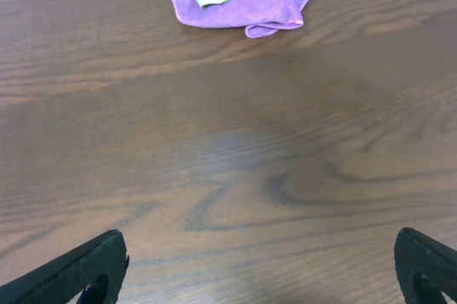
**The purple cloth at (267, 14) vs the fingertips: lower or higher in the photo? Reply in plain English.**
In the photo, the purple cloth at (267, 14) appears higher than the fingertips.

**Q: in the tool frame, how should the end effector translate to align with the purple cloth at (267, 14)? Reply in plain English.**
Needs 1.3 centimeters right and 8.2 centimeters up to point at the purple cloth.

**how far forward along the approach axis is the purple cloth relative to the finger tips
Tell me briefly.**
That'd be 35.4 centimeters.

